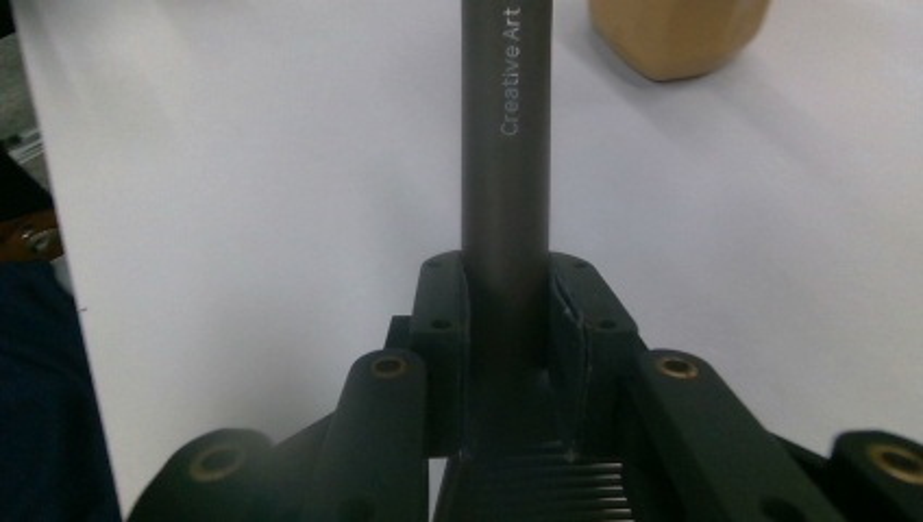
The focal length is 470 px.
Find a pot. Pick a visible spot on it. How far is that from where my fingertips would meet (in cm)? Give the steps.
Where the fingertips would meet: pixel (498, 287), depth ≈ 11.2 cm
Pot: pixel (675, 33), depth ≈ 21.0 cm
Forward = object depth - fingertip depth = 21.0 - 11.2 = 9.8 cm
Right of the fingertips ≈ 8.8 cm
Down from the fingertips ≈ -10.8 cm
Total distance = sqrt(forward^2 + right^2 + down^2) = sqrt(9.8^2 + 8.8^2 + (-10.8)^2) = 17.0 cm
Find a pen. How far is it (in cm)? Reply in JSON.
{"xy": [506, 140], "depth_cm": 7.9}
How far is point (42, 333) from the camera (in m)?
0.300
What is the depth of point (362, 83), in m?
0.256
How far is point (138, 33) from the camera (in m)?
0.290
